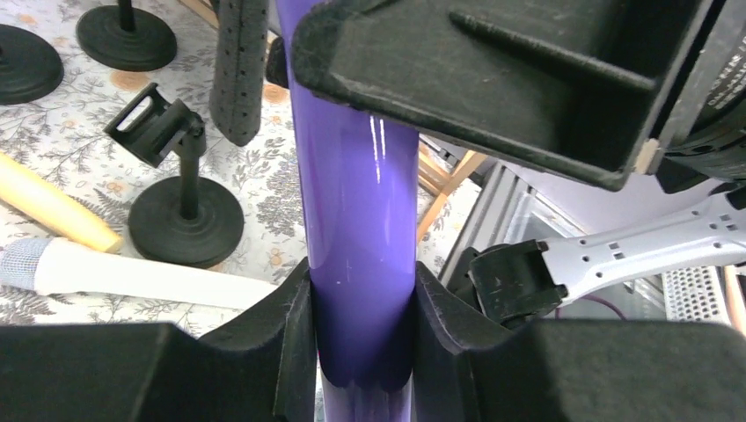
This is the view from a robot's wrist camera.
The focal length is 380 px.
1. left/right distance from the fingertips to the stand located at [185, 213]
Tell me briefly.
Roughly 7.5 in left for the stand located at [185, 213].
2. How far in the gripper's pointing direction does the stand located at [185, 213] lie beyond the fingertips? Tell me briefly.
Something like 6.5 in.
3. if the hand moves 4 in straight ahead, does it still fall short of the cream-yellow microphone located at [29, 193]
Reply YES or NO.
YES
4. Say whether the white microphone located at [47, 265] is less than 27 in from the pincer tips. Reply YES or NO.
YES
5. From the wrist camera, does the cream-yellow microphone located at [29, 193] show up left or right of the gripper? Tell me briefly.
From what I can see, left.
